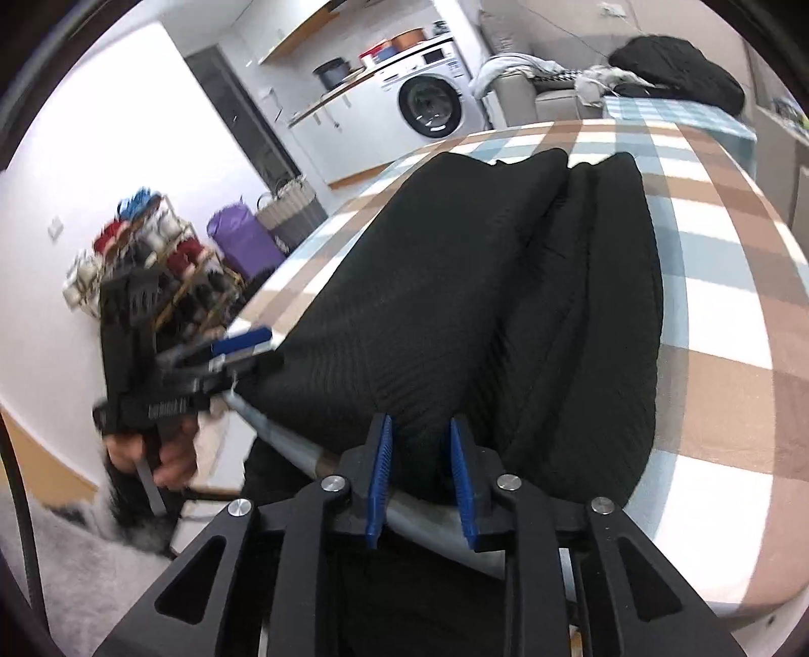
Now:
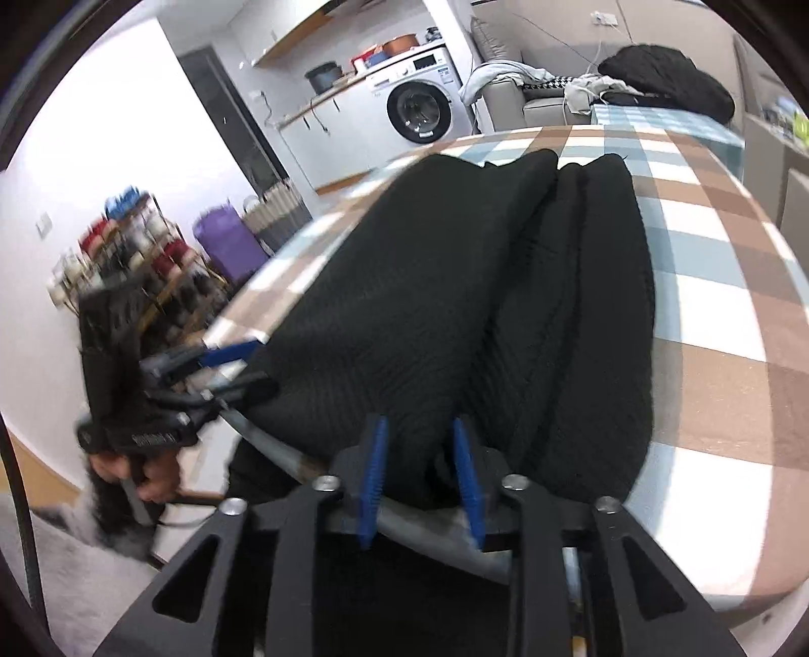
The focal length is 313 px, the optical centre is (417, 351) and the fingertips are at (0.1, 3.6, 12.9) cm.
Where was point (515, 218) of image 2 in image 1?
[524, 219]
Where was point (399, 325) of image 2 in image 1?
[408, 326]
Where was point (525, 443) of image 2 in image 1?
[528, 446]
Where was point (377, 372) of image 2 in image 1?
[386, 372]
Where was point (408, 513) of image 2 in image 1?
[419, 509]
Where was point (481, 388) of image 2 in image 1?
[486, 391]
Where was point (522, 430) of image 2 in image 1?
[525, 433]
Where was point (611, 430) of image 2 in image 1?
[614, 435]
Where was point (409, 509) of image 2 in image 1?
[421, 505]
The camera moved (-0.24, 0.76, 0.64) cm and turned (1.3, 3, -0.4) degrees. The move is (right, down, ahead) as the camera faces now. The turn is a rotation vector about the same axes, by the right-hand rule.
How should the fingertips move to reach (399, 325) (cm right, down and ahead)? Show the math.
Same point in image 1: (408, 326)
Lens distortion: small
Without the rotation = (408, 326) rotated by (-1.3, -3, 0.4) degrees = (392, 333)
Parallax in y = 333 - 325 = 8 px, too small to triangulate
Depth by eye ~ 16.8 cm
Right of the camera = (x - centre x) * depth / focal length = (399 - 417) * 16.8 / 313 = -1.0 cm
Down from the camera = (y - centre y) * depth / focal length = (325 - 351) * 16.8 / 313 = -1.4 cm
Offset = (right, down, depth) - fingertips = (-1.0, -1.4, 16.8) - (0.1, 3.6, 12.9) = (-1.1, -5.0, 3.9) cm
Is that point where the fingertips would close? no
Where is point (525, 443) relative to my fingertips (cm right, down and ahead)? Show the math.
Same point in image 1: (528, 446)
Lens distortion: too large to triangulate
Depth by eye ~ 12.1 cm
Right of the camera ~ 4.5 cm
Down from the camera ~ 3.9 cm
Offset = (right, down, depth) - fingertips = (4.5, 3.9, 12.1) - (0.1, 3.6, 12.9) = (4.4, 0.3, -0.8) cm
Is that point where the fingertips would close? maybe
